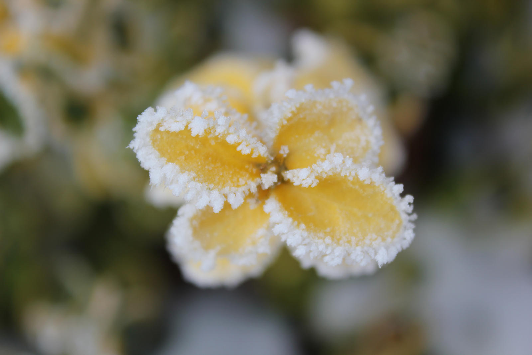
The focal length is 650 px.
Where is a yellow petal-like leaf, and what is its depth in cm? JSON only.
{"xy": [342, 216], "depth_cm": 7.2}
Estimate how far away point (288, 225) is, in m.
0.07
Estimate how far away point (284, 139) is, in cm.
7.6
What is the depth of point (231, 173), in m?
0.07
